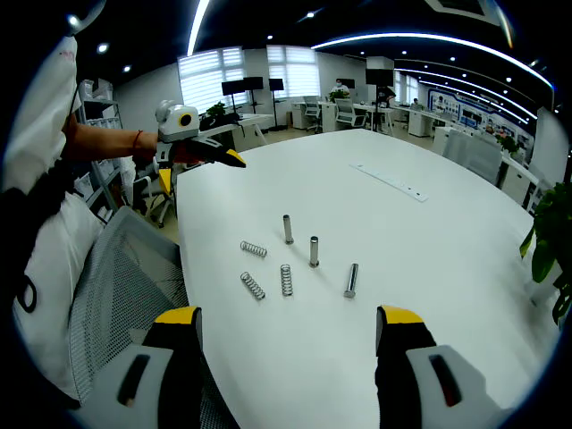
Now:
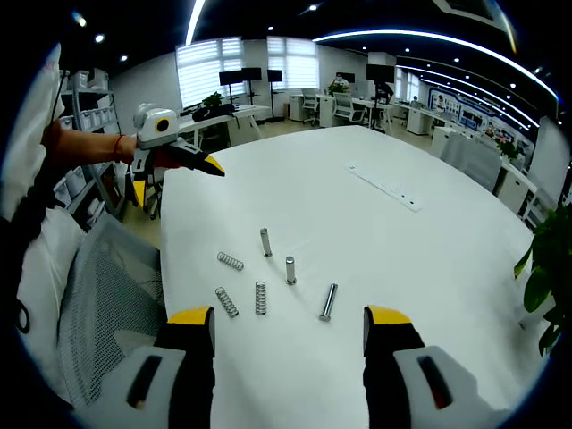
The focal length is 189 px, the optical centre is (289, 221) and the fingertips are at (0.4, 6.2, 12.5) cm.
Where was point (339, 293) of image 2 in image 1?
[360, 272]
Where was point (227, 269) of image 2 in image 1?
[250, 256]
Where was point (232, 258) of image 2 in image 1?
[255, 246]
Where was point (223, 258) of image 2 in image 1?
[246, 247]
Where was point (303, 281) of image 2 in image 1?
[325, 264]
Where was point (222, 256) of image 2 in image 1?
[245, 244]
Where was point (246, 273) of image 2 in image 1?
[269, 259]
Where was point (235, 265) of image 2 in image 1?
[258, 253]
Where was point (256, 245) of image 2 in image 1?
[277, 233]
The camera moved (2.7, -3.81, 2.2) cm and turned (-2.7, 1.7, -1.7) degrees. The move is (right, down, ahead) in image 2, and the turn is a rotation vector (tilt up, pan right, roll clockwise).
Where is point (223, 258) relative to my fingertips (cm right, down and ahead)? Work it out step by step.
Same point in image 1: (246, 247)
Lens distortion: too large to triangulate
Estimated depth: about 32.4 cm
Right of the camera: about -12.0 cm
Down from the camera: about 6.8 cm
From the fingertips = (right, down, depth) - fingertips = (-12.0, 6.8, 32.4) - (0.4, 6.2, 12.5) = (-12.4, 0.6, 19.9) cm
Between the fingers? no
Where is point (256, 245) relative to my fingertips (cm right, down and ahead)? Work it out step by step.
Same point in image 1: (277, 233)
Lens distortion: small
Without the rotation = (277, 233) rotated by (2.7, -1.7, 1.7) degrees = (271, 224)
Parallax in y = 224 - 245 = -21 px
Pixels from centre = 224 - 221 = 3 px
Depth = (focal length * move down - pixels from centre * move ahead) / parallax = (189 * (-3.81) - 3 * 2.2) / (-21) = (-720.09 - 6.6) / (-21) = -726.69 / (-21) = 34.6 cm
Right of the camera: about -6.3 cm
Down from the camera: about 4.5 cm
From the fingertips = (right, down, depth) - fingertips = (-6.3, 4.5, 34.6) - (0.4, 6.2, 12.5) = (-6.7, -1.7, 22.1) cm
Between the fingers? no
